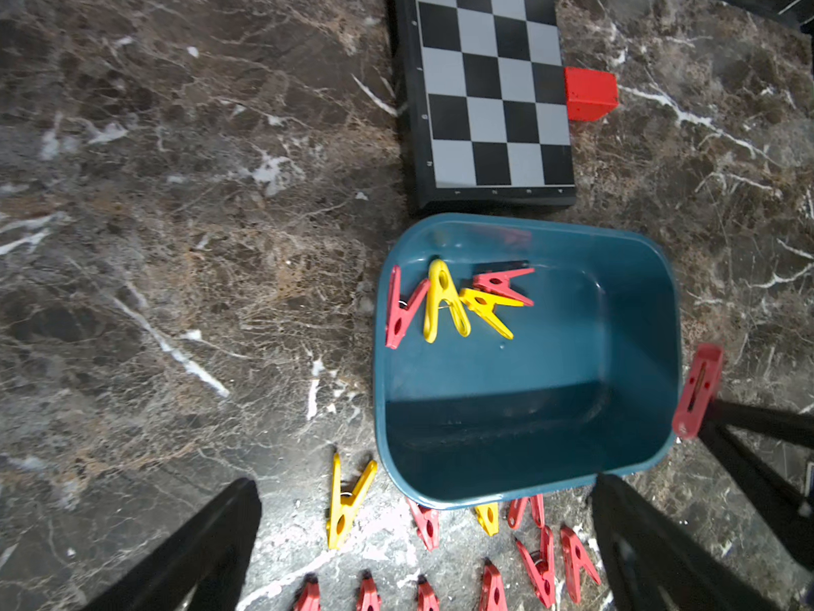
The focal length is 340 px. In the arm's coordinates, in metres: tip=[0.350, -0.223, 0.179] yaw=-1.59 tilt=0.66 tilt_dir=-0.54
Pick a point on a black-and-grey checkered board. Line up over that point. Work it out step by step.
Black-and-grey checkered board: at (491, 95)
Where the gripper would land: (340, 392)
Gap right in the picture ≈ 0.107 m
Gap up in the picture ≈ 0.211 m
Picture right, in the arm's axes = (cos(yaw), sin(yaw)) = (cos(-1.59), sin(-1.59)) = (-0.019, -1.000)
Picture up, in the arm's axes = (-sin(yaw), cos(yaw)) = (1.000, -0.019)
Move = gap right × picture right + gap up × picture up = 0.107 × (-0.019, -1.000) + 0.211 × (1.000, -0.019) = (0.209, -0.111) m
New position = tip + move = (0.350, -0.223) + (0.209, -0.111) = (0.559, -0.334) m
Length of the move = √(0.209² + (-0.111)²) = 0.237 m
Lined up already (within 0.02 m)? 0.237 ≥ 0.02, so no
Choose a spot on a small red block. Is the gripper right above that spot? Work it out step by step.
Small red block: at (589, 95)
Where the gripper would land: (340, 392)
Gap right in the picture ≈ 0.207 m
Gap up in the picture ≈ 0.232 m
Picture right, in the arm's axes = (cos(yaw), sin(yaw)) = (cos(-1.59), sin(-1.59)) = (-0.019, -1.000)
Picture up, in the arm's axes = (-sin(yaw), cos(yaw)) = (1.000, -0.019)
Move = gap right × picture right + gap up × picture up = 0.207 × (-0.019, -1.000) + 0.232 × (1.000, -0.019) = (0.228, -0.211) m
New position = tip + move = (0.350, -0.223) + (0.228, -0.211) = (0.578, -0.434) m
Length of the move = √(0.228² + (-0.211)²) = 0.311 m
Lined up (within 0.02 m)? 0.311 ≥ 0.02, so no
